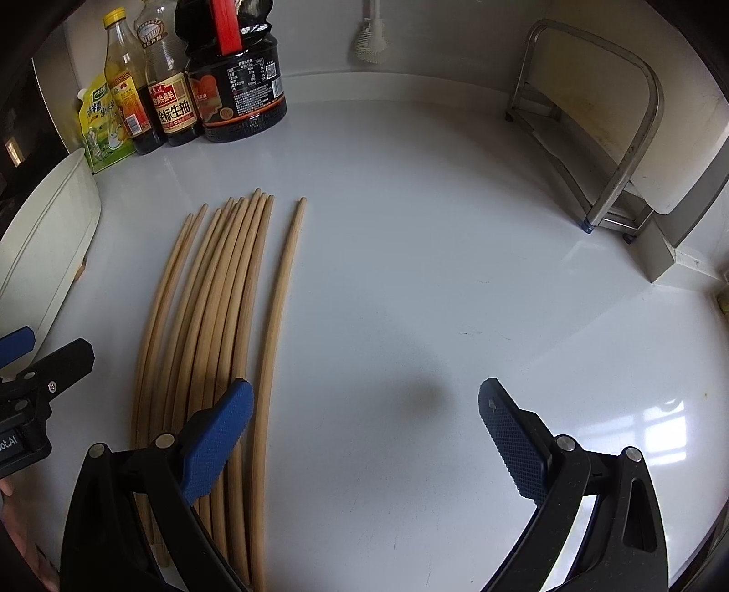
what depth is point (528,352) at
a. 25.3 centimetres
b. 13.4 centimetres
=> b
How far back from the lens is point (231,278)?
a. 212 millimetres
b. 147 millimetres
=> b
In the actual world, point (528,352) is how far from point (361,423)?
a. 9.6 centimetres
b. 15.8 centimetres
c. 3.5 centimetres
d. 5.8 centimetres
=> a
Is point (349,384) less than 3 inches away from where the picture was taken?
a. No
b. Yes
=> a
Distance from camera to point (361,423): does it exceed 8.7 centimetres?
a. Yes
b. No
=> a
